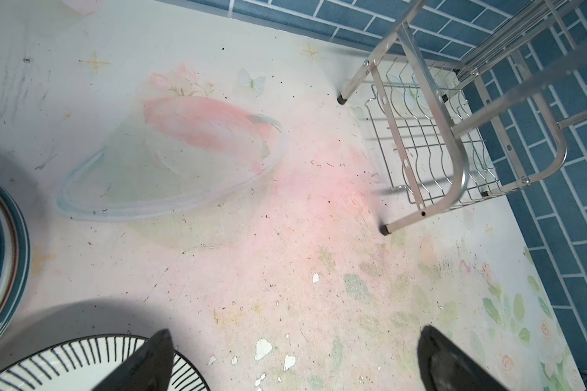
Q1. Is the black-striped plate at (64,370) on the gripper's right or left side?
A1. left

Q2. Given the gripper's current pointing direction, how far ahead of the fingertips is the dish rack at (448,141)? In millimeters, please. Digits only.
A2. 216

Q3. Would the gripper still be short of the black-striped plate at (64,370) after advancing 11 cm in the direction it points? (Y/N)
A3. N.

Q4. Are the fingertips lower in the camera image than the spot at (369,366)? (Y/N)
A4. N.

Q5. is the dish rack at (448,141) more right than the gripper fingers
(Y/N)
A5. Y.

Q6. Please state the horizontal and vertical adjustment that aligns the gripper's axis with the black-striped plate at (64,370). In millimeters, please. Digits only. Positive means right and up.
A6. (-192, -130)

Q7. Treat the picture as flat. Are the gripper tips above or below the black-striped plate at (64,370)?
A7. Above.

